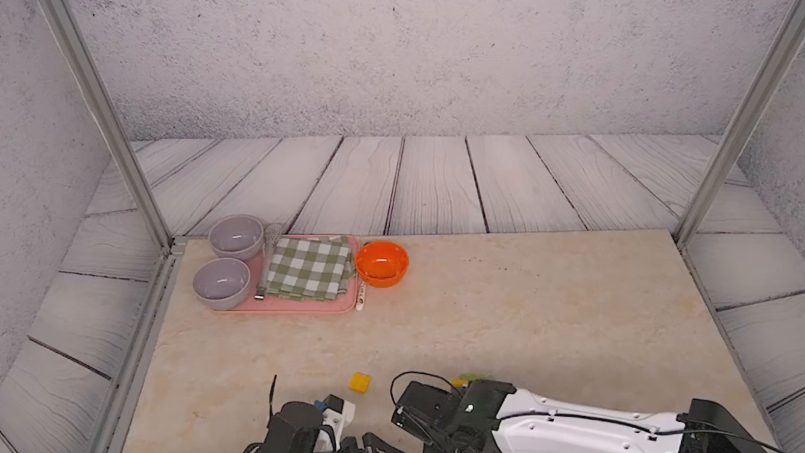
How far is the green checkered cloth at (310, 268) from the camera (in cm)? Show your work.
True size ≈ 18.1 cm
Opposite edges: (267, 268), (353, 268)
Size in the image = 353 - 267 = 86 px
Focal length ≈ 550 px
Distance = focal length * true size / size in the image = 550 * 18.1 / 86 = 115.8 cm
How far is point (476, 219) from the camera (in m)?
1.241
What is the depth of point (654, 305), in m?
1.121
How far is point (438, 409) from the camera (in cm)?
66.3
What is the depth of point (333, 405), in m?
0.825
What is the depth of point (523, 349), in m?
1.050
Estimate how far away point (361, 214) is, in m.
1.229
